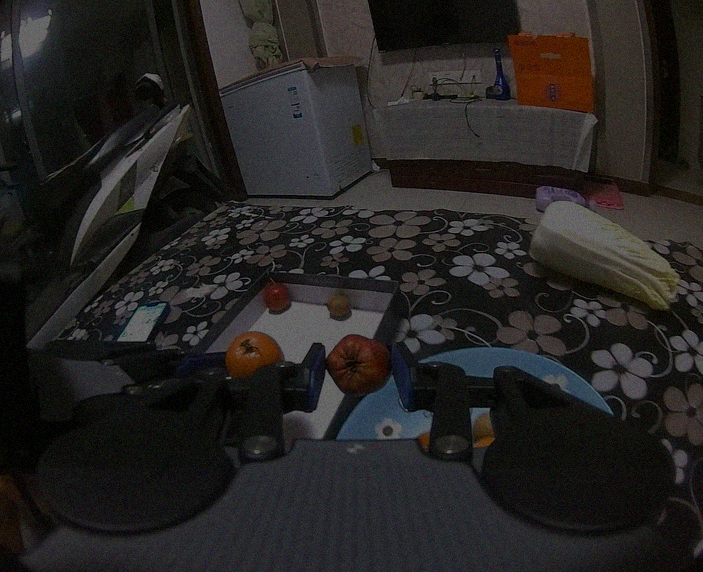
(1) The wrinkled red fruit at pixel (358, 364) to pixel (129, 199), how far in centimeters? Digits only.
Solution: 121.8
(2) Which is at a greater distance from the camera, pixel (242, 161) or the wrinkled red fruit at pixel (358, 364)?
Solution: pixel (242, 161)
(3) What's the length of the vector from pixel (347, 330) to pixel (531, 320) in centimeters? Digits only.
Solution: 19.7
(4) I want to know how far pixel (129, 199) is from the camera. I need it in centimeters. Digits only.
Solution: 96.9
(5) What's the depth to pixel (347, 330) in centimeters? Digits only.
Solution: 34.5
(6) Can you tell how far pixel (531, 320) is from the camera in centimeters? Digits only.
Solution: 30.4
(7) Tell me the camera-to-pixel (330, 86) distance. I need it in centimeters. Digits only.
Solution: 175.1
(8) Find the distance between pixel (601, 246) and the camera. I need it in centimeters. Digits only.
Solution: 28.6
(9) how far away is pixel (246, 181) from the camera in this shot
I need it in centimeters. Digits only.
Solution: 228.7
